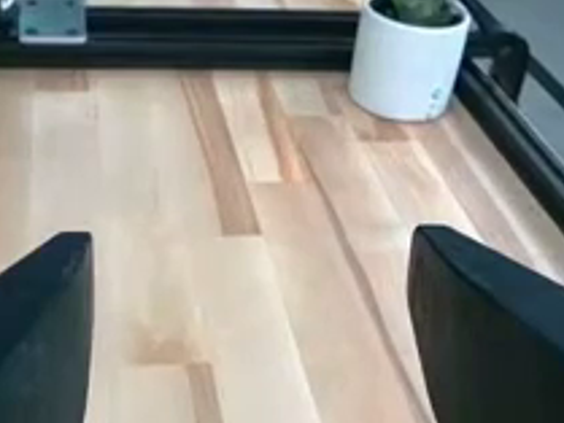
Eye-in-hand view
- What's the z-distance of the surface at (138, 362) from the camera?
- Its depth is about 42.0 centimeters.
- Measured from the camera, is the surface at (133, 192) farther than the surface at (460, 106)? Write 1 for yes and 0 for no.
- 0
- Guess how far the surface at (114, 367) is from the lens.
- About 41.4 centimeters.
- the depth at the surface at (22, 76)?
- Maybe 62.4 centimeters.
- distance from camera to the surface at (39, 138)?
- Around 56.0 centimeters.
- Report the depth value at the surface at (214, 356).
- It's 42.9 centimeters away.
